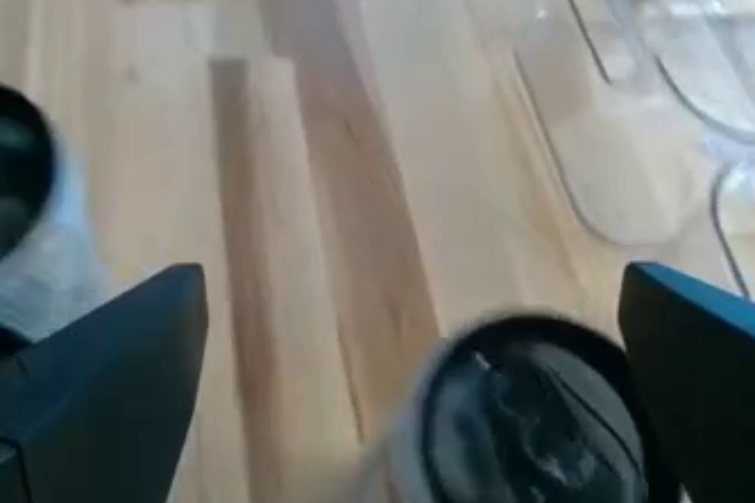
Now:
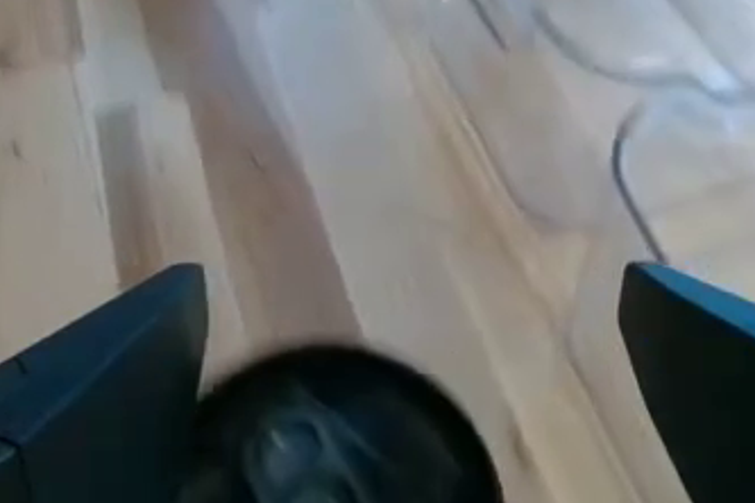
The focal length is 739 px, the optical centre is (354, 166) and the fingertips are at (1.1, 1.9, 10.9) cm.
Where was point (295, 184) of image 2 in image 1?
[385, 159]
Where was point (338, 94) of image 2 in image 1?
[430, 85]
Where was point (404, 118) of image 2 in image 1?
[485, 119]
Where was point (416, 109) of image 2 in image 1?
[496, 113]
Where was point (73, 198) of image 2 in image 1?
[185, 132]
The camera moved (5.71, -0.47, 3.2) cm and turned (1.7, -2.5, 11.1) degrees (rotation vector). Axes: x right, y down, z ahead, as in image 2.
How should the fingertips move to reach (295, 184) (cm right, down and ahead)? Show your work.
Same point in image 1: (385, 159)
Lens distortion: small
With the camera's turn undone = (385, 159) rotated by (-1.7, 2.5, -11.1) degrees = (417, 172)
Disparity in x = 417 − 295 = 122 px
Pixels from centre = 417 − 354 = 63 px
Depth = (focal length × move right − pixels from centre × move ahead) ÷ disparity = (739 × 5.71 − 63 × 3.2) ÷ 122 = (4219.69 − 201.6) ÷ 122 = 4018.09 ÷ 122 = 32.9 cm
Right of the camera = (x − centre x) × depth ÷ focal length = (295 − 354) × 32.9 ÷ 739 = -2.6 cm
Down from the camera = (y − centre y) × depth ÷ focal length = (184 − 166) × 32.9 ÷ 739 = 0.8 cm
From the fingertips = (right, down, depth) − fingertips = (-2.6, 0.8, 32.9) − (1.1, 1.9, 10.9) = (-3.7, -1.1, 22.0) cm
Between the fingers? no
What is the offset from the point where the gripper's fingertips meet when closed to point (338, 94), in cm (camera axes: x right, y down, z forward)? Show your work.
Same point in image 1: (430, 85)
Lens distortion: small
With the camera's turn undone = (430, 85) rotated by (-1.7, 2.5, -11.1) degrees = (447, 90)
Disparity in x = 447 − 338 = 109 px
Pixels from centre = 447 − 354 = 93 px
Depth = (focal length × move right − pixels from centre × move ahead) ÷ disparity = (739 × 5.71 − 93 × 3.2) ÷ 109 = (4219.69 − 297.6) ÷ 109 = 3922.09 ÷ 109 = 36.0 cm
Right of the camera = (x − centre x) × depth ÷ focal length = (338 − 354) × 36.0 ÷ 739 = -0.8 cm
Down from the camera = (y − centre y) × depth ÷ focal length = (94 − 166) × 36.0 ÷ 739 = -3.5 cm
From the fingertips = (right, down, depth) − fingertips = (-0.8, -3.5, 36.0) − (1.1, 1.9, 10.9) = (-1.9, -5.4, 25.1) cm
Between the fingers? no
